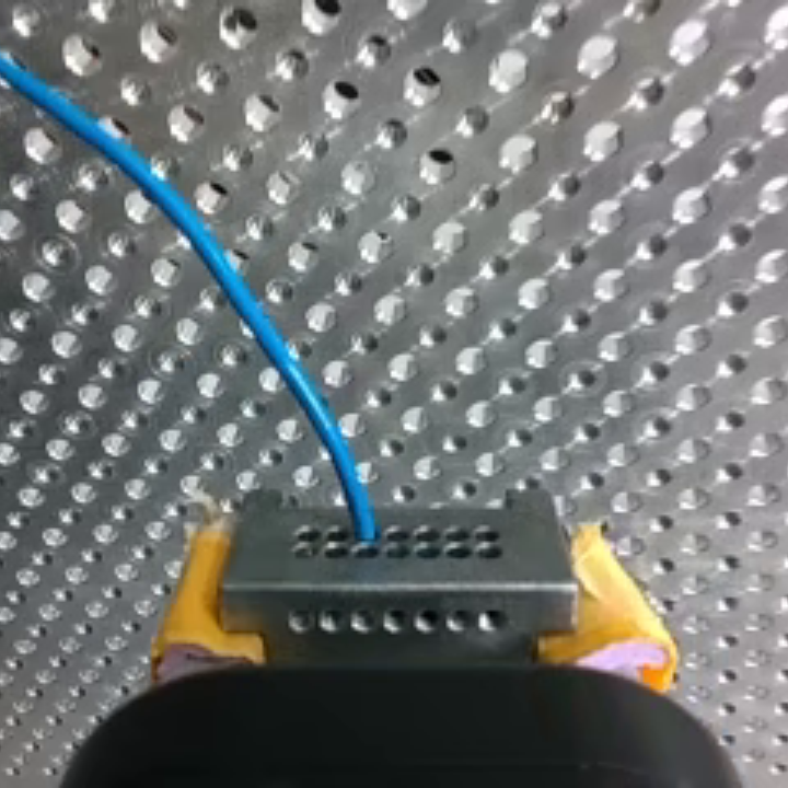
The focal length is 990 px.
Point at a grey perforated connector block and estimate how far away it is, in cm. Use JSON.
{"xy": [444, 595], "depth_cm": 12.0}
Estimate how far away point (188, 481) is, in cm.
33.2
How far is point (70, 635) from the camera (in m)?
0.39
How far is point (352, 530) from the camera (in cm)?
13.2
